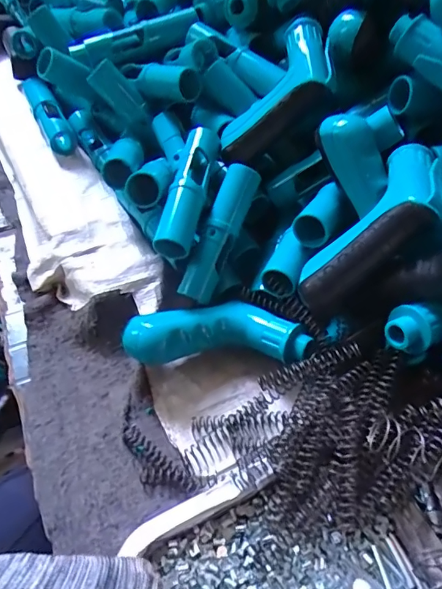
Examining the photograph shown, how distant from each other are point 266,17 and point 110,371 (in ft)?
1.158

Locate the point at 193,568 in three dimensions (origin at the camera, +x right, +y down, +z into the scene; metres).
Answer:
(-0.017, 0.167, 0.285)

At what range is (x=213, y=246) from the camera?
385 millimetres

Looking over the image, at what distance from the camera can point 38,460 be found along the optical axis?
33.9 centimetres

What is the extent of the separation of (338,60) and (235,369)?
0.276 meters

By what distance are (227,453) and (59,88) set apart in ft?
1.387

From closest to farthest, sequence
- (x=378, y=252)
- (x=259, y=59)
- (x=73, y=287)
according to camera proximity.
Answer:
(x=378, y=252), (x=73, y=287), (x=259, y=59)

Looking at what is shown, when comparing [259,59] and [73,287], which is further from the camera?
[259,59]

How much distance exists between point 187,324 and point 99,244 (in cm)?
12.9

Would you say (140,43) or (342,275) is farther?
(140,43)

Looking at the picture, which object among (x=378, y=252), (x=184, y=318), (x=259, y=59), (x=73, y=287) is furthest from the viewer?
(x=259, y=59)

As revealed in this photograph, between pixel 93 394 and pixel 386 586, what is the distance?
9.45 inches

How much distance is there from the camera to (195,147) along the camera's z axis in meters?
0.398

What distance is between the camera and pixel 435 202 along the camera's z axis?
292 millimetres

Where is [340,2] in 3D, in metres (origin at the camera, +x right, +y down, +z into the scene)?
(0.105, -0.255, 0.404)

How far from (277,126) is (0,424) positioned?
513 mm

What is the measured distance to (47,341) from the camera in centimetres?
40.0

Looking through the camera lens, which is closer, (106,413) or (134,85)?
(106,413)

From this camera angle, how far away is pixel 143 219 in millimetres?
423

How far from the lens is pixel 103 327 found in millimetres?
394

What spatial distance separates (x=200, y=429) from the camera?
0.351 m

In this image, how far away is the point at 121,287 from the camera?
0.395 m

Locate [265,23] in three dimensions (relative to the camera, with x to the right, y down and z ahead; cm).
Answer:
(4.2, -25.5, 43.6)
